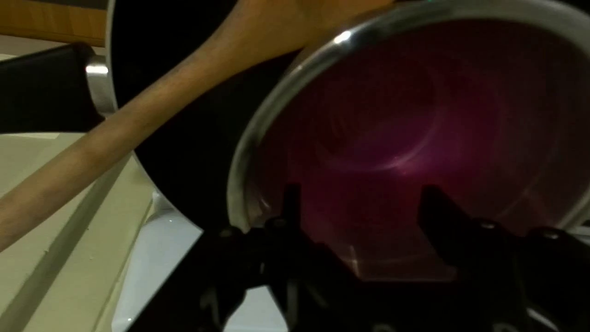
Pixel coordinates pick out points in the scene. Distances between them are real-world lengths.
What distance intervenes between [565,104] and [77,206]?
439 mm

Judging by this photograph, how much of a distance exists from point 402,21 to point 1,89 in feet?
0.577

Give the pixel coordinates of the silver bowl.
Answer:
[343,36]

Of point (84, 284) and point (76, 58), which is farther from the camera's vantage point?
point (84, 284)

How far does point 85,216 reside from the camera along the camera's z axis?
38.4 cm

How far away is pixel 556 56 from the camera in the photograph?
13.2 centimetres

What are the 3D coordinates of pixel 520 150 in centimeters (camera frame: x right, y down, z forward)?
(12.2, -0.9, 18.5)

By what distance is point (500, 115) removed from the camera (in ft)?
0.600

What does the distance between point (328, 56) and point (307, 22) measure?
0.055 metres

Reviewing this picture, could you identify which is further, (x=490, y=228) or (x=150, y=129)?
(x=150, y=129)

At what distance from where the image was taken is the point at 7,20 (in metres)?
1.067

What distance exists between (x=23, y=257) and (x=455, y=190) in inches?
14.90

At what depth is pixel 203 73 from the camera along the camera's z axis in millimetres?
159

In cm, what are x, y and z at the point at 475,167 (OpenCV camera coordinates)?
(10.8, 0.0, 20.5)

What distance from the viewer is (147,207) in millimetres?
416

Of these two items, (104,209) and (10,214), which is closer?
(10,214)

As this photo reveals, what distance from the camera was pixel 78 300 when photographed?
31.1 centimetres

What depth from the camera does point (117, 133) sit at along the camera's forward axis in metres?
0.159
